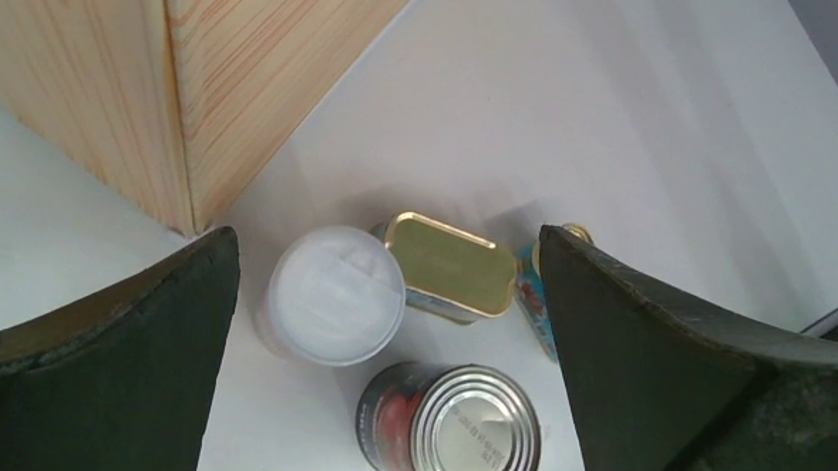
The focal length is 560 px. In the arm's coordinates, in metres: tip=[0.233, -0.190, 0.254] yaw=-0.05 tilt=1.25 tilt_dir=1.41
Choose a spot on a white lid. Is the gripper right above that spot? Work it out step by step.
White lid: pixel (336, 290)
Going straight down, the gripper lands at: (311, 302)
Offset right in the image ≈ 0.012 m
Offset up in the image ≈ 0.006 m
Image right, in the arm's axes = (cos(yaw), sin(yaw)) = (cos(-0.05), sin(-0.05)) = (0.999, -0.050)
Image up, in the arm's axes = (-sin(yaw), cos(yaw)) = (0.050, 0.999)
Move = offset right × image right + offset up × image up = 0.012 × (0.999, -0.050) + 0.006 × (0.050, 0.999) = (0.012, 0.005) m
New position = tip + move = (0.233, -0.190) + (0.012, 0.005) = (0.245, -0.185) m
Distance to move = √(0.012² + 0.005²) = 0.013 m
Lined up (within 0.02 m)? 0.013 < 0.02, so yes
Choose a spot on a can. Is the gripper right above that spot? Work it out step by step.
Can: pixel (450, 430)
Going straight down, the gripper lands at: (311, 302)
Offset right in the image ≈ 0.075 m
Offset up in the image ≈ -0.058 m
Image right, in the arm's axes = (cos(yaw), sin(yaw)) = (cos(-0.05), sin(-0.05)) = (0.999, -0.050)
Image up, in the arm's axes = (-sin(yaw), cos(yaw)) = (0.050, 0.999)
Move = offset right × image right + offset up × image up = 0.075 × (0.999, -0.050) + (-0.058) × (0.050, 0.999) = (0.072, -0.062) m
New position = tip + move = (0.233, -0.190) + (0.072, -0.062) = (0.305, -0.252) m
Distance to move = √(0.072² + (-0.062)²) = 0.095 m
Lined up (within 0.02 m)? 0.095 ≥ 0.02, so no
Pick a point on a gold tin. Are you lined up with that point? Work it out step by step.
Gold tin: pixel (458, 273)
Going straight down, the gripper lands at: (311, 302)
Offset right in the image ≈ 0.108 m
Offset up in the image ≈ 0.031 m
Image right, in the arm's axes = (cos(yaw), sin(yaw)) = (cos(-0.05), sin(-0.05)) = (0.999, -0.050)
Image up, in the arm's axes = (-sin(yaw), cos(yaw)) = (0.050, 0.999)
Move = offset right × image right + offset up × image up = 0.108 × (0.999, -0.050) + 0.031 × (0.050, 0.999) = (0.109, 0.026) m
New position = tip + move = (0.233, -0.190) + (0.109, 0.026) = (0.342, -0.164) m
Distance to move = √(0.109² + 0.026²) = 0.112 m
Lined up (within 0.02 m)? 0.112 ≥ 0.02, so no
